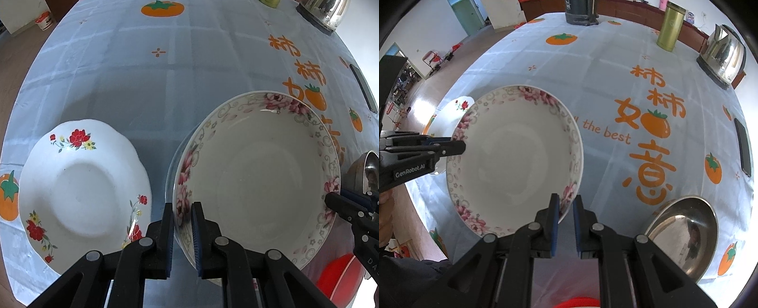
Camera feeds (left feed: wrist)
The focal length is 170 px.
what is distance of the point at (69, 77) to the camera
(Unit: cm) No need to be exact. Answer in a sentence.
The camera is separated from the point at (69, 77) by 21 cm.
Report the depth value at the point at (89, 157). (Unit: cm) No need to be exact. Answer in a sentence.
The depth of the point at (89, 157) is 17 cm.
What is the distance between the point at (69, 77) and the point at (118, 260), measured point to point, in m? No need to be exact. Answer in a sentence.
The point at (69, 77) and the point at (118, 260) are 0.27 m apart.
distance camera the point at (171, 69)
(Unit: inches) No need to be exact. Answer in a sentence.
Along the camera's viewing axis, the point at (171, 69) is 9 in out.
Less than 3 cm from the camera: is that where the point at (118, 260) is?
No
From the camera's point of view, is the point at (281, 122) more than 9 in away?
No
